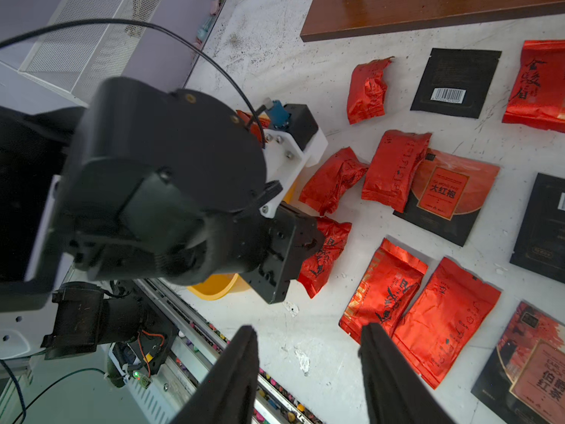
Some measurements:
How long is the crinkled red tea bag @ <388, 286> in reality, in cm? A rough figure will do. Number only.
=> 10
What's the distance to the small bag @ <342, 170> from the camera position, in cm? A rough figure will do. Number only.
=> 32
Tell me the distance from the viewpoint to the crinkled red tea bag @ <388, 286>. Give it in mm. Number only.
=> 273
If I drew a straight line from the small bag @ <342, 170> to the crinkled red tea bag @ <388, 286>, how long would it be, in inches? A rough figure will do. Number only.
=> 5
